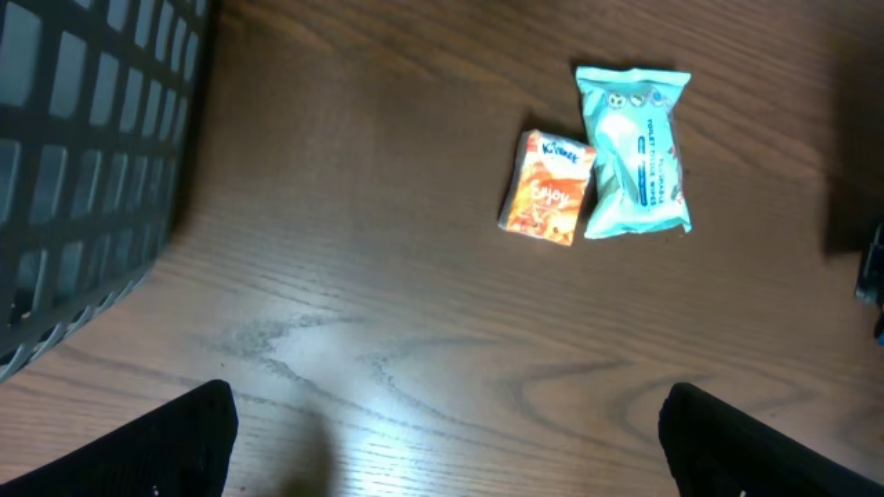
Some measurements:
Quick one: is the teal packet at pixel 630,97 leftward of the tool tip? Nope.
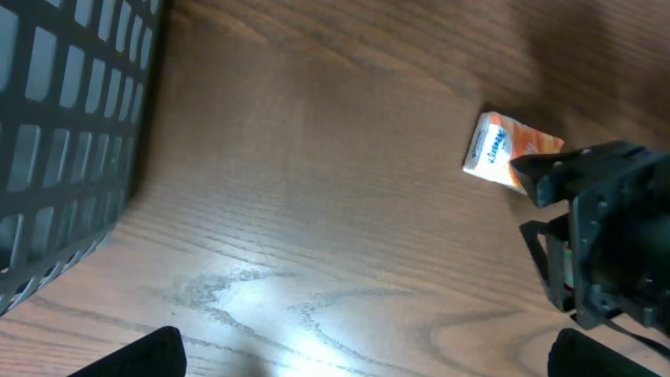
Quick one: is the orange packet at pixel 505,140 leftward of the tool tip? Nope.
